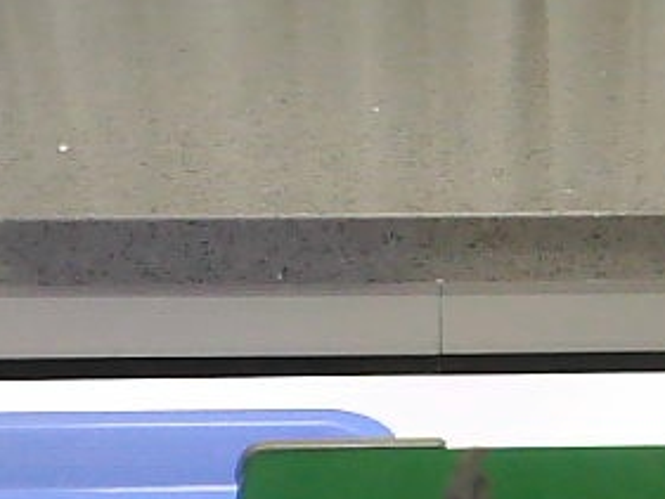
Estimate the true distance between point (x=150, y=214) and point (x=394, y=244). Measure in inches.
5.0
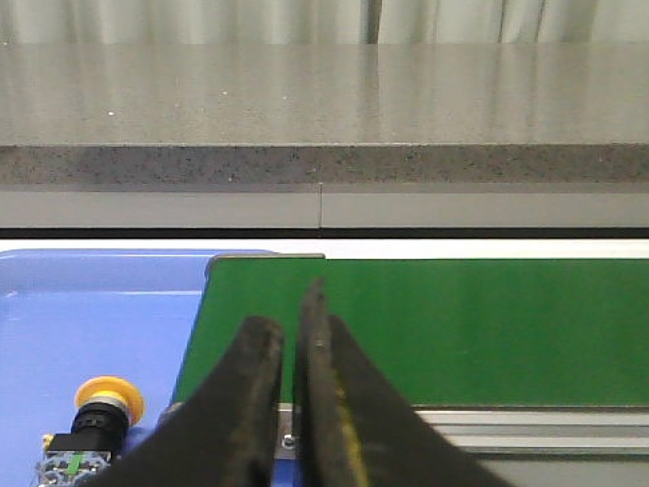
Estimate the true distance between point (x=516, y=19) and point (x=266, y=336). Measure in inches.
43.5
